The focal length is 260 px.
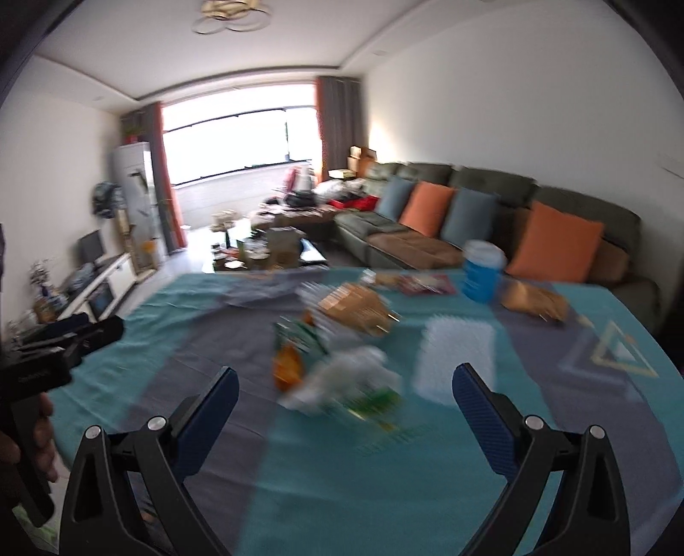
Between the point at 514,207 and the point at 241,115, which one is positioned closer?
the point at 514,207

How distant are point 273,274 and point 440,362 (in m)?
0.340

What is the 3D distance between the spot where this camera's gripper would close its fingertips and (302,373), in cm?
12.8

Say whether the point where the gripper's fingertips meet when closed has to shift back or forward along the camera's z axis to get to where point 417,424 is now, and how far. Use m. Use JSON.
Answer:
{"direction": "forward", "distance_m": 0.062}

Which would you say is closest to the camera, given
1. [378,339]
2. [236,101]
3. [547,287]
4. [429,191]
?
[378,339]

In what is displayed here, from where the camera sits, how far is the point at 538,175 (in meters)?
1.198

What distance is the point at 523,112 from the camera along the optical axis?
1.115 metres

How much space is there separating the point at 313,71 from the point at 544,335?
407.3cm

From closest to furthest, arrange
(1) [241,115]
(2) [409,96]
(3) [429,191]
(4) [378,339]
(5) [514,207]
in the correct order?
(4) [378,339], (5) [514,207], (3) [429,191], (2) [409,96], (1) [241,115]

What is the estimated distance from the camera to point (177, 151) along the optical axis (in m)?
3.498

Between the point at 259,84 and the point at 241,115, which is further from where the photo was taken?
the point at 241,115

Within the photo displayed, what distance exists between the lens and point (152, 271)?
2662 millimetres

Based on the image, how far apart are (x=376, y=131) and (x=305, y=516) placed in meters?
3.885

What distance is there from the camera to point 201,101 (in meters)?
2.869

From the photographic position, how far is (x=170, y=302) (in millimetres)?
387

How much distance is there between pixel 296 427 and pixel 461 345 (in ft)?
0.561

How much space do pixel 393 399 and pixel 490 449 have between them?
0.414 ft

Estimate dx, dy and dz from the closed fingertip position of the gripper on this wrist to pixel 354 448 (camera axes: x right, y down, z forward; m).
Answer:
(0.007, 0.079, 0.048)

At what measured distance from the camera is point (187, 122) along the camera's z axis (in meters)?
3.239

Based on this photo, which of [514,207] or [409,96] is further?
[409,96]

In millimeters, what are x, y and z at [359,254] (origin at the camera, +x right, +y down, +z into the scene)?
(123, -326, 2030)

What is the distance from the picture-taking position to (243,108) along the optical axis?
137.57 inches

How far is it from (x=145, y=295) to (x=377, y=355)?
9.295 ft

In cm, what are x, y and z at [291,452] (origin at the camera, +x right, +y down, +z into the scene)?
(-4.1, 12.0, 17.4)

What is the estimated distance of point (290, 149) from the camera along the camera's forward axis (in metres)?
4.218

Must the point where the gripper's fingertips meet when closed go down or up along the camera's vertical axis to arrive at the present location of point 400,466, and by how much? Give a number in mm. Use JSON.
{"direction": "down", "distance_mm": 87}

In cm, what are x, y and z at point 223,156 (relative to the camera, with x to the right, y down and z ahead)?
(-216.4, -251.5, 386.9)
